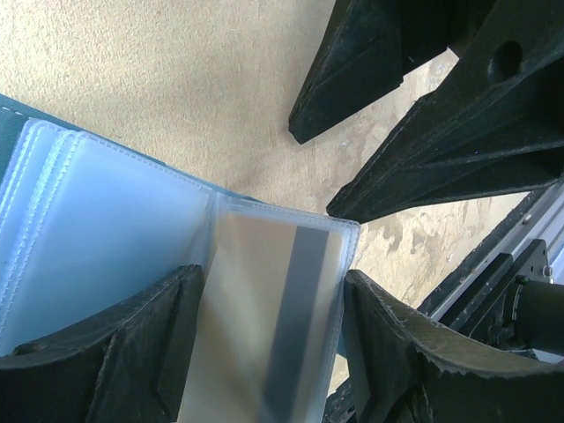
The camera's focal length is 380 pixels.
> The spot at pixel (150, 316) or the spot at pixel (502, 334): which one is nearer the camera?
The spot at pixel (150, 316)
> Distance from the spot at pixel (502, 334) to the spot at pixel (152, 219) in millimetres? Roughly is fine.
Approx. 326 millimetres
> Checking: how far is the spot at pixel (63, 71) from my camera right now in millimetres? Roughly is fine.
Approx. 125 millimetres
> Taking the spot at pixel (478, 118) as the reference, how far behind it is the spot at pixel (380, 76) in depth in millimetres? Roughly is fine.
Approx. 49 millimetres
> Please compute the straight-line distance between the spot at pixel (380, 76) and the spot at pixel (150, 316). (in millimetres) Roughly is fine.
Approx. 130 millimetres
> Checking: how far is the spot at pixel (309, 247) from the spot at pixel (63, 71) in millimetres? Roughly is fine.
Approx. 102 millimetres
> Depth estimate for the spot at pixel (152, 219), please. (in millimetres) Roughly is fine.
Approx. 135 millimetres
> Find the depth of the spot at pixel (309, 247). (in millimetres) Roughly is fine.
Approx. 138 millimetres
